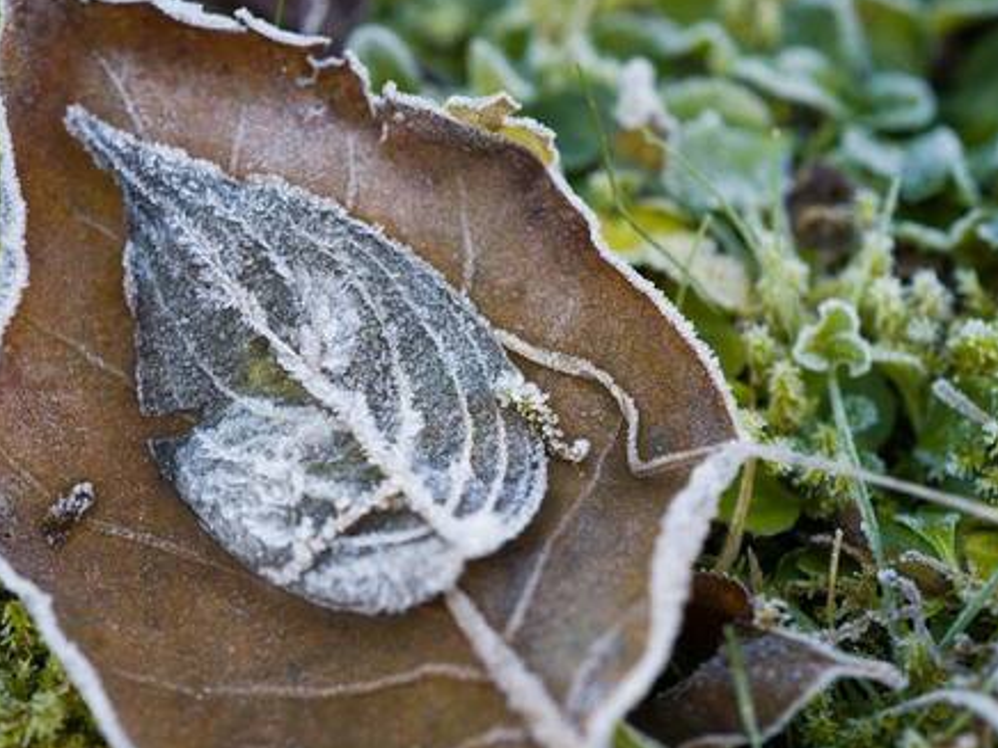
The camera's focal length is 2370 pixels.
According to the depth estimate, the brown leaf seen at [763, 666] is 18 cm from the camera.
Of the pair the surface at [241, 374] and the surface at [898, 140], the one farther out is the surface at [898, 140].
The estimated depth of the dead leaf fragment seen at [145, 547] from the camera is 19 cm.
